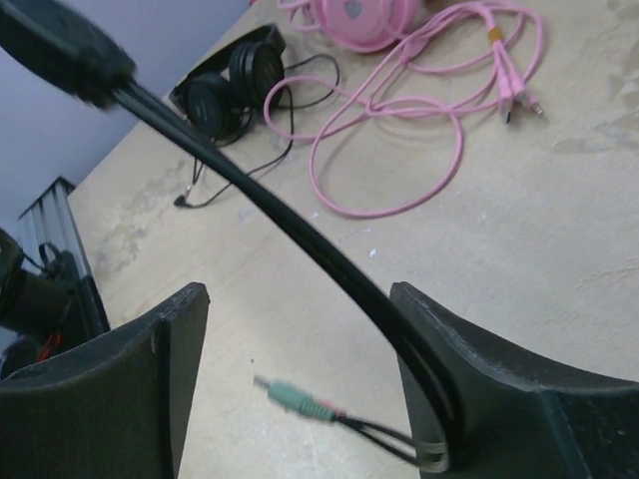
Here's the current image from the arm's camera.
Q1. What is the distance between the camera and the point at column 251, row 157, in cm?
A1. approximately 46.3 centimeters

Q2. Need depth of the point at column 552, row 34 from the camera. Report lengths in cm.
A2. approximately 35.0 centimeters

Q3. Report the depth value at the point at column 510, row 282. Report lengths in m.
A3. approximately 0.268 meters

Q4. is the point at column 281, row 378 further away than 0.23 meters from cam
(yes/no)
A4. yes

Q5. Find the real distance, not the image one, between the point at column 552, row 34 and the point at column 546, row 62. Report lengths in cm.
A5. approximately 3.1 centimeters

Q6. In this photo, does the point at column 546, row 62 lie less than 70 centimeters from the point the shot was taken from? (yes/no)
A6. yes

